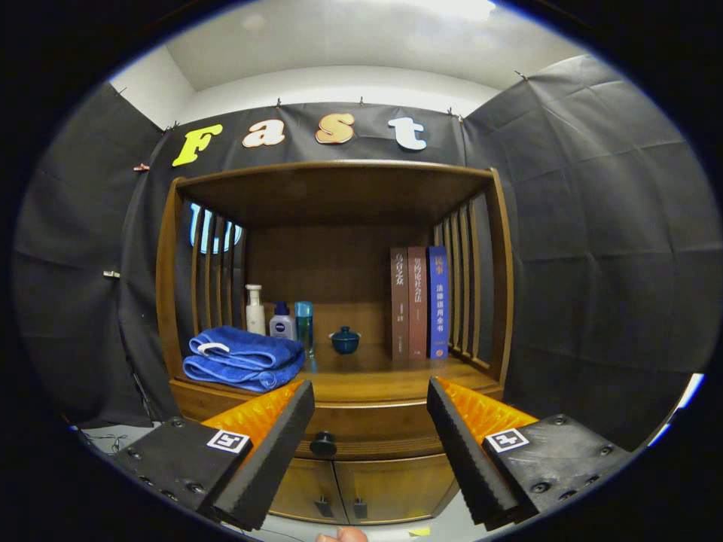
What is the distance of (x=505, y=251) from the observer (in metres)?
0.32

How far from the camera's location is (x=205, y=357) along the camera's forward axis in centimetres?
32.0

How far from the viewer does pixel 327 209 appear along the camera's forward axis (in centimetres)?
52.9

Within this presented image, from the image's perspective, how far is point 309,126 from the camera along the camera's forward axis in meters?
1.04

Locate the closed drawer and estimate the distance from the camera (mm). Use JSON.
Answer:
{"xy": [367, 430], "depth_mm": 281}

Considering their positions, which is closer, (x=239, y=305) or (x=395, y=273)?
(x=395, y=273)

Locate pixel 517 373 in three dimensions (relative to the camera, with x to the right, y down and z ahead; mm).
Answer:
(627, 473, 769)

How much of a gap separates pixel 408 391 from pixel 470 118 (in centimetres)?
156.4

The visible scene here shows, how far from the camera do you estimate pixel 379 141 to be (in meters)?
1.06

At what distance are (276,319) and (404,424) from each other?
385 millimetres

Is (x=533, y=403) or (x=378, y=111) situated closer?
(x=533, y=403)

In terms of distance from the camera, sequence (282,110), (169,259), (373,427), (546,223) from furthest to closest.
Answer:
(282,110) > (546,223) > (169,259) > (373,427)

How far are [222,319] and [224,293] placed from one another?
0.244 feet

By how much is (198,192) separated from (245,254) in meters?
0.32

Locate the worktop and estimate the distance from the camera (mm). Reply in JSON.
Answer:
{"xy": [374, 376], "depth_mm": 391}

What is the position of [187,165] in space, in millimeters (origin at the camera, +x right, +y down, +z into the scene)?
(-954, -669, 974)

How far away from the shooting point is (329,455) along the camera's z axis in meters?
0.26

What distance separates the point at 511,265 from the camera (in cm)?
31.7

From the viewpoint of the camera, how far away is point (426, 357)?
486 mm

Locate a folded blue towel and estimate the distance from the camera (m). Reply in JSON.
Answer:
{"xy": [243, 358], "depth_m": 0.338}
